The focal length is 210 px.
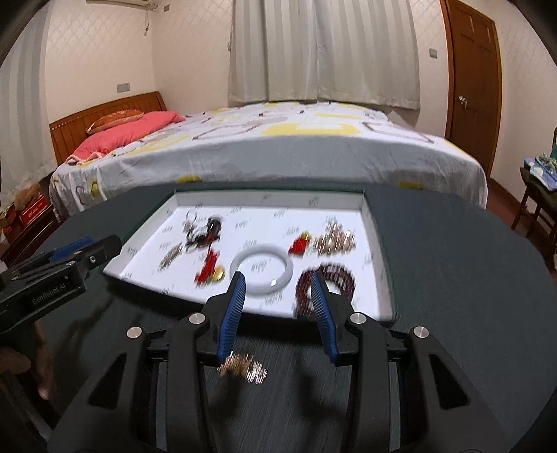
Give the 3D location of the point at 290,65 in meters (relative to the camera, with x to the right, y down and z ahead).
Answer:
(0.092, -1.282, 1.381)

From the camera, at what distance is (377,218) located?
1.030 feet

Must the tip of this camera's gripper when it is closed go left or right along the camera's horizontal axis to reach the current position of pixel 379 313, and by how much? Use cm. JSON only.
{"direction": "right", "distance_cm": 9.2}

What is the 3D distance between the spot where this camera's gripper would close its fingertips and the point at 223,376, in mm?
97

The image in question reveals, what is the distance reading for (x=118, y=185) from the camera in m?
0.614

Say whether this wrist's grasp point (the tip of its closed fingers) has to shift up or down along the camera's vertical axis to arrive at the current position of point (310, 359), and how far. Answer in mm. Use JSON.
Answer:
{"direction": "down", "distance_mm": 72}

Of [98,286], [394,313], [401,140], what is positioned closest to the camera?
[394,313]

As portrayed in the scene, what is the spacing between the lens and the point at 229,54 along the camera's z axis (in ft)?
4.771

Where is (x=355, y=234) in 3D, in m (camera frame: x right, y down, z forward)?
(0.100, 0.013, 0.269)

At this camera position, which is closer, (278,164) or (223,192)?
(223,192)

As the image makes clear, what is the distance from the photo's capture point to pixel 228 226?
1.002 ft

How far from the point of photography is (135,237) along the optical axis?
0.266 metres

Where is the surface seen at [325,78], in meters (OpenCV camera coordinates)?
(0.377, -1.183, 1.414)

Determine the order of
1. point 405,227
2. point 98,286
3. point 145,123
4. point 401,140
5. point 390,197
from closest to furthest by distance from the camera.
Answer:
point 98,286 < point 405,227 < point 390,197 < point 401,140 < point 145,123

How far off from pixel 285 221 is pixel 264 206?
0.170 feet

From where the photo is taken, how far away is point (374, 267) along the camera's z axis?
215 mm

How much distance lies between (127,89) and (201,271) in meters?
2.168

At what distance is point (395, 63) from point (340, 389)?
6.533 ft

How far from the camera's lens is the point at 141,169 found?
1.905 feet

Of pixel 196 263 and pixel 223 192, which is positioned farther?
pixel 223 192

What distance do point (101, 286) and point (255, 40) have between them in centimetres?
195.1

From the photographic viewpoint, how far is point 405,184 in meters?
0.439

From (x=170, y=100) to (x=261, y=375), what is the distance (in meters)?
2.433

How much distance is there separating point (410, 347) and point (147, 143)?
3.497ft

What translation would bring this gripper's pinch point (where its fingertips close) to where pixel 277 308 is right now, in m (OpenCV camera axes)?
(-0.002, 0.042, 0.062)

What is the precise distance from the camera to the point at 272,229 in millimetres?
292

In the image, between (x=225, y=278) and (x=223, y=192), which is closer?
(x=225, y=278)
